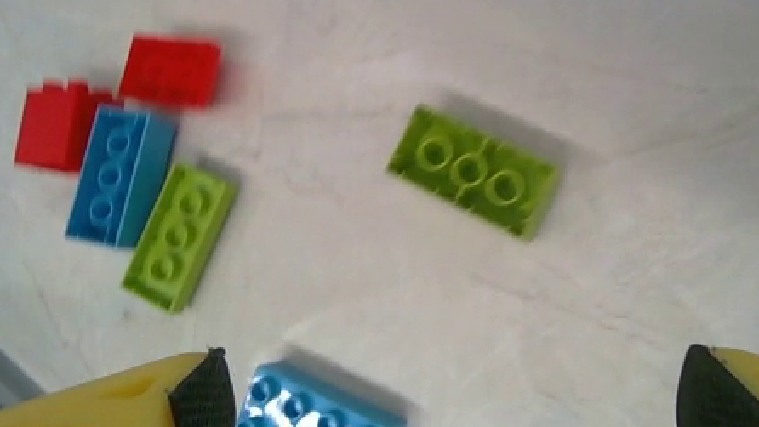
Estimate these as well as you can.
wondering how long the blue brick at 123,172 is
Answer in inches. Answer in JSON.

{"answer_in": 2.5}

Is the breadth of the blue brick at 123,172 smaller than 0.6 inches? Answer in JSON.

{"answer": false}

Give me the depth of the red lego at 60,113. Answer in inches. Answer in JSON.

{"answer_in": 12.4}

